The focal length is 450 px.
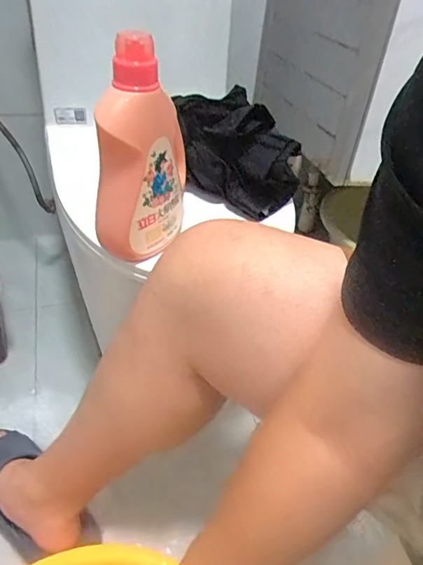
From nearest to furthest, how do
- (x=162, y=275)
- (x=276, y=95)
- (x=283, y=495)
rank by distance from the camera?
1. (x=283, y=495)
2. (x=162, y=275)
3. (x=276, y=95)

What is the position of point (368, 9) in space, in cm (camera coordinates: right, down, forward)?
(25.7, -44.8, 73.8)

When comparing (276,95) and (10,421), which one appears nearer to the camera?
(10,421)

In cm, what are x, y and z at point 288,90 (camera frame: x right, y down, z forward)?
(16.8, -42.2, 98.6)

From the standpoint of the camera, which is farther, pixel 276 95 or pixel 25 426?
pixel 276 95

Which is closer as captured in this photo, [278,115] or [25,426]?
[25,426]

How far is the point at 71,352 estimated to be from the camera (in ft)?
3.097

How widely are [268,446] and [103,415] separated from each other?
21.6 centimetres

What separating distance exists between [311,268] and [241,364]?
10.5 centimetres

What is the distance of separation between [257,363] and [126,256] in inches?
8.71

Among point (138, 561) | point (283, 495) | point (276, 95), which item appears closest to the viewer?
point (283, 495)

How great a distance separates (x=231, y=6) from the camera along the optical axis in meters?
0.864

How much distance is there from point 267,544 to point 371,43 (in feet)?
2.451

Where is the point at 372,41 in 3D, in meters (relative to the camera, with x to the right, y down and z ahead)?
(0.265, -0.397, 0.739)

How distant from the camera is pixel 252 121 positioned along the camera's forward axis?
0.617m

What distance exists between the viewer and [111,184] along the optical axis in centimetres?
46.8

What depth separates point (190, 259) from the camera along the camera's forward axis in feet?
1.340

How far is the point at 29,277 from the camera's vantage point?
4.056 ft

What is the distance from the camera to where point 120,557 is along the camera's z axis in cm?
54.7

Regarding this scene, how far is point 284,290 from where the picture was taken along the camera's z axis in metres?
0.385

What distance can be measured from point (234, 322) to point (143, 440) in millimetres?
190

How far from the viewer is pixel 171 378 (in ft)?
1.464

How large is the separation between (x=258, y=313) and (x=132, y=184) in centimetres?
20.2
